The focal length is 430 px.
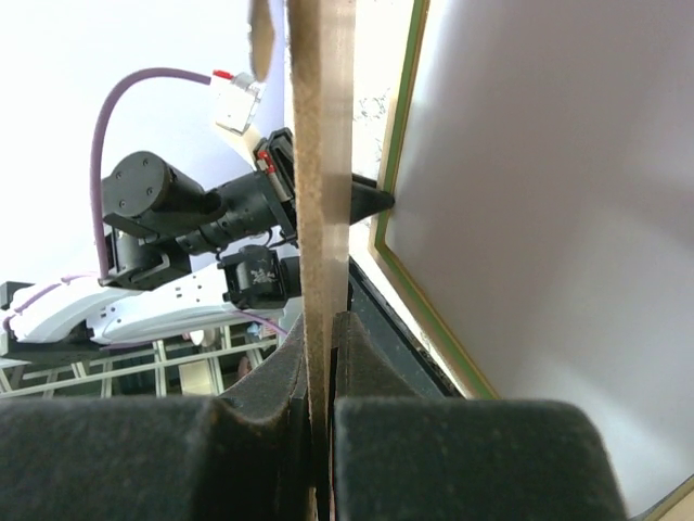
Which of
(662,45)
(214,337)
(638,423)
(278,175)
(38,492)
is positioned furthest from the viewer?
(214,337)

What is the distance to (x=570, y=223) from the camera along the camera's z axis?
0.24m

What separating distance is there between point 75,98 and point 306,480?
79.6cm

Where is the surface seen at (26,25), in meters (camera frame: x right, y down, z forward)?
(-0.463, -0.340, 0.604)

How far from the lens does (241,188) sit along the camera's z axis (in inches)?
15.99

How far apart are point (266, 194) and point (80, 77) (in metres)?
0.49

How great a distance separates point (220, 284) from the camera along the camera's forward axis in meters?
0.58

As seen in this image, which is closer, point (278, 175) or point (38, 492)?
point (38, 492)

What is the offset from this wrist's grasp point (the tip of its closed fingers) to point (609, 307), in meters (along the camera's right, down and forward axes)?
(0.146, 0.005, 0.078)

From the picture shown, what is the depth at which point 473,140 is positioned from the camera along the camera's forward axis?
310 mm

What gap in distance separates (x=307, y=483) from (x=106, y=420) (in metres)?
0.04

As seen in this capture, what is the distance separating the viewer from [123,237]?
0.41m

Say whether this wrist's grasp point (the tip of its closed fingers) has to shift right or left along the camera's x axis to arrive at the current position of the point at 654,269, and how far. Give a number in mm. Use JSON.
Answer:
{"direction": "right", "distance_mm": 153}

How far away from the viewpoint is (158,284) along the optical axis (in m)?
0.44

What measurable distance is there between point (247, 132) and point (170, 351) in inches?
106.90

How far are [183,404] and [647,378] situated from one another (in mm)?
248

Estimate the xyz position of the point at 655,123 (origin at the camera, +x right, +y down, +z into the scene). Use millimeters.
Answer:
(140, -64, 193)

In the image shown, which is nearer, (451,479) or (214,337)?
(451,479)

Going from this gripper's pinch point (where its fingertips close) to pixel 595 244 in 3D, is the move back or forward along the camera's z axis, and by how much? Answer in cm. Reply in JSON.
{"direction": "forward", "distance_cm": 8.0}

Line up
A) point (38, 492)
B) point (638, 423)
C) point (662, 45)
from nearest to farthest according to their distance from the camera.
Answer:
point (38, 492), point (662, 45), point (638, 423)

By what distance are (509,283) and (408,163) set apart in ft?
0.51

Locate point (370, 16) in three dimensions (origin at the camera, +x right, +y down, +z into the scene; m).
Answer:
(0.020, -0.245, 0.421)

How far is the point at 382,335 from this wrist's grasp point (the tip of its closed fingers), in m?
0.37

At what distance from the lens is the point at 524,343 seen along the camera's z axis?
0.29m

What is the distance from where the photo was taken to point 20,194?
27.53 inches

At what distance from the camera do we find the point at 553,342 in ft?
0.88
